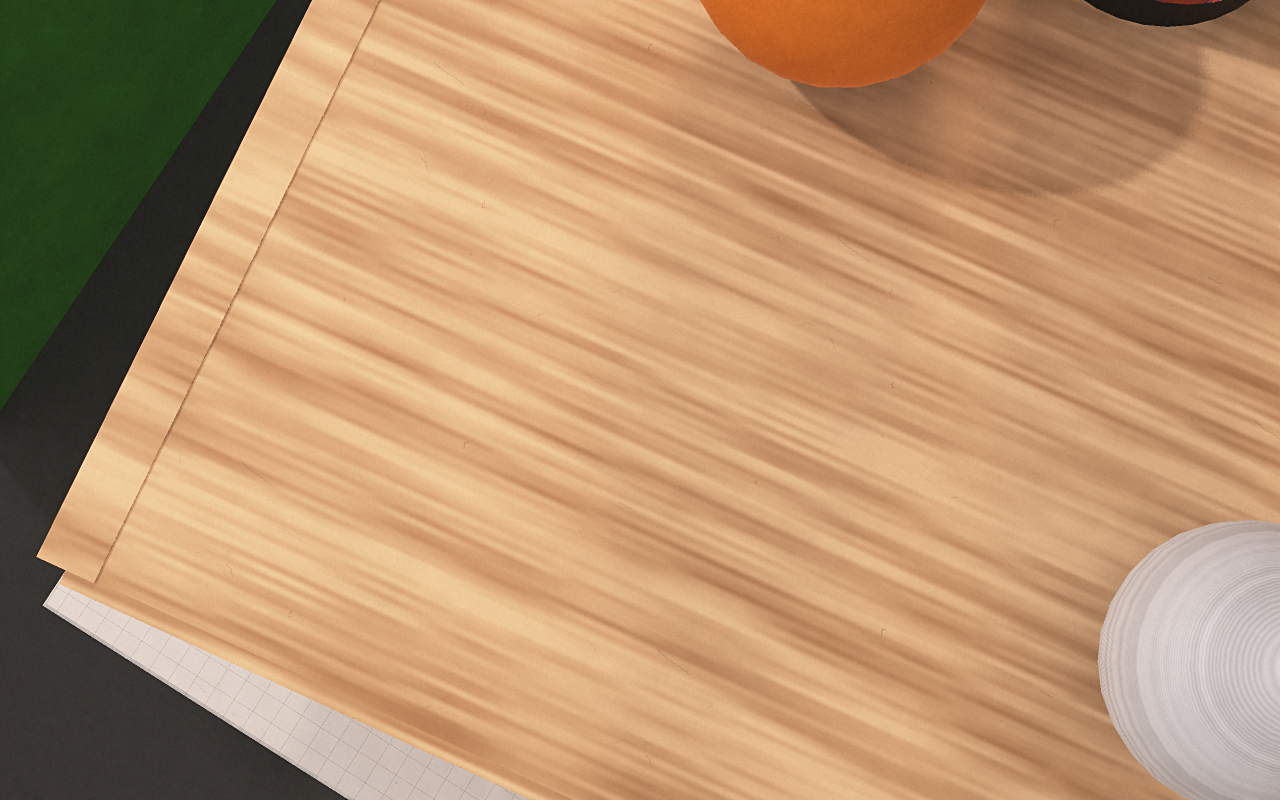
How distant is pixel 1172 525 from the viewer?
0.390 m

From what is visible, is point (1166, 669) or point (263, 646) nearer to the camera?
point (1166, 669)

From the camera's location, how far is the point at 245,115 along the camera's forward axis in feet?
4.844

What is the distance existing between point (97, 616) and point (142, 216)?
29.38 inches

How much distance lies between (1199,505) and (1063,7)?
4.90 inches

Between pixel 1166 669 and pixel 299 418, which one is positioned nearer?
pixel 1166 669

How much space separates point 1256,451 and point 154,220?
1.224 m

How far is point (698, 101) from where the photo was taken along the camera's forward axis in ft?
1.324

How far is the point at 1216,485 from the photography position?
0.392 metres

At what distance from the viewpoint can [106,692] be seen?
140.7cm

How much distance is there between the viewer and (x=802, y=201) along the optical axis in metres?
0.400

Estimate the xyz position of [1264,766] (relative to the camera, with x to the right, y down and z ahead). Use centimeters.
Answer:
(12.3, 7.2, 32.9)

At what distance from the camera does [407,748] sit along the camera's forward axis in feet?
2.563

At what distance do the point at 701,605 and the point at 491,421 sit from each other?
6.5 centimetres

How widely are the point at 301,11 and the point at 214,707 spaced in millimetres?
866

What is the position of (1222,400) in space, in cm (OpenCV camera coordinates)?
(13.7, 0.0, 39.4)

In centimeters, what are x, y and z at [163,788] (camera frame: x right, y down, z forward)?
(-39.8, 32.5, 139.7)

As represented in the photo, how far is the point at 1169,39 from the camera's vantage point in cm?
40.6

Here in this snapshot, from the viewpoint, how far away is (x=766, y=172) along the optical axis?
401 mm

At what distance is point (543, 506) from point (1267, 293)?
17.9 centimetres

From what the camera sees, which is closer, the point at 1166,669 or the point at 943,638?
the point at 1166,669
